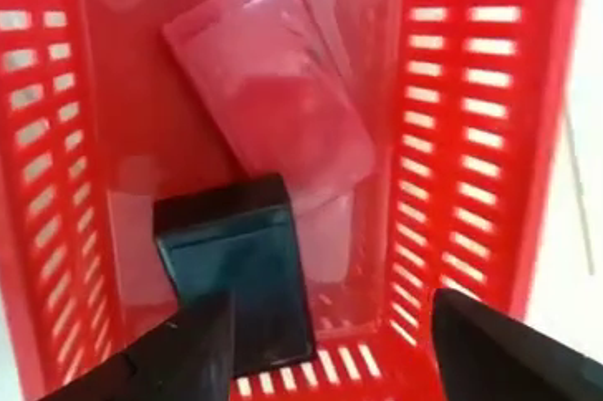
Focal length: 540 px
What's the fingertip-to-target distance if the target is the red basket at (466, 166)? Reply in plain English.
I'd put it at 5.7 cm.
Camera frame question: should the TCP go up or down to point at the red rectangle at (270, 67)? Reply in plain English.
Go up.
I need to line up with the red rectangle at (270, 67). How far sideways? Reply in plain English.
Should be 1.4 cm to the left.
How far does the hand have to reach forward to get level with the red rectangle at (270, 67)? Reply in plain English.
Looks like 4.7 cm.
